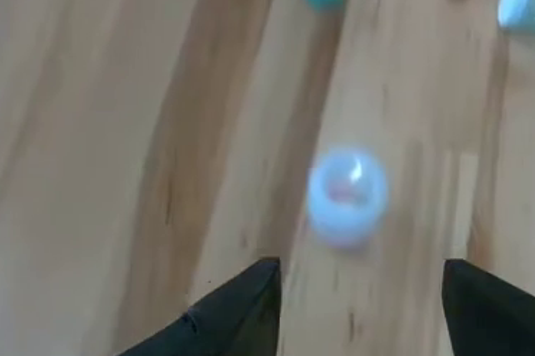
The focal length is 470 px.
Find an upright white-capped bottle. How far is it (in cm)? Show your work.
Location: (344, 197)
Edges: (307, 196), (386, 196)
Span in the image = 386 - 307 = 79 px
Actual span: about 3.1 cm
Depth = focal length * actual span / span in the image = 470 * 3.1 / 79 = 18.4 cm
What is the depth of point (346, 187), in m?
0.185
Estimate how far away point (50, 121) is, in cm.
25.2
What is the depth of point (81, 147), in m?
0.249
